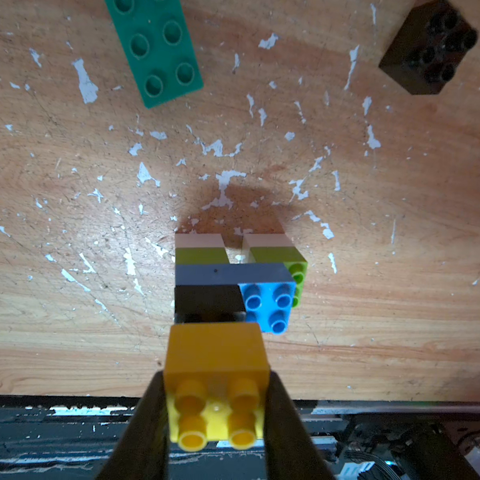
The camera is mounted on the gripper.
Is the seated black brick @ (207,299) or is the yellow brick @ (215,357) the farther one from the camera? seated black brick
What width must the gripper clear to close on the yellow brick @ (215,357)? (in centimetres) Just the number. 3.0
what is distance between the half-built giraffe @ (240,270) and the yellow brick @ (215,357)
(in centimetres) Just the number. 6.4
